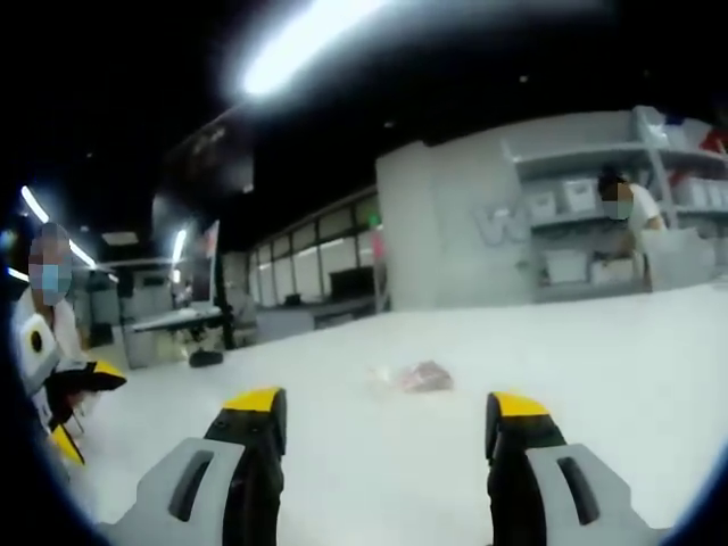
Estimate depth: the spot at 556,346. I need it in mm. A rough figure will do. 346 millimeters
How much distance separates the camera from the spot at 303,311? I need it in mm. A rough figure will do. 2356 millimeters
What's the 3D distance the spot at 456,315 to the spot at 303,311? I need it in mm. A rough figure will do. 1845 millimeters
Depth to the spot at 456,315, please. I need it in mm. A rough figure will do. 858 millimeters
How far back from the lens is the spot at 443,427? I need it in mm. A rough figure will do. 211 millimeters
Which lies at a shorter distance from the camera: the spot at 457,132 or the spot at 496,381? the spot at 496,381
